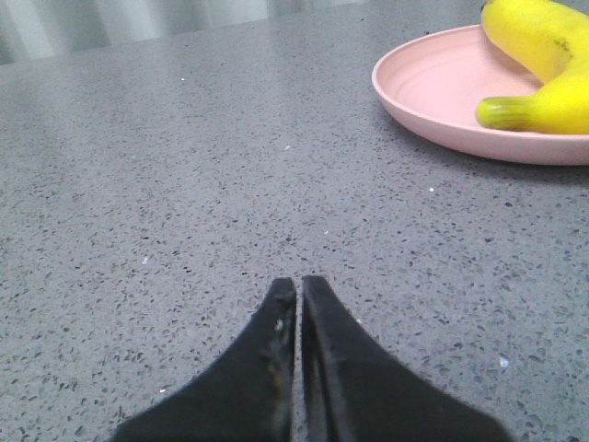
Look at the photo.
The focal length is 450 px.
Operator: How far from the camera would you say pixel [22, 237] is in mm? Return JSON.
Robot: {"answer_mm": 250}
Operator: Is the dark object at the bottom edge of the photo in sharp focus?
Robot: No, it is blurry and out of focus.
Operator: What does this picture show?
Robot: A pink plate holding a yellow, banana-like object sits on a speckled grey surface, with a dark, blurry gripper part at the bottom.
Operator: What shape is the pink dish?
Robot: Round and shallow
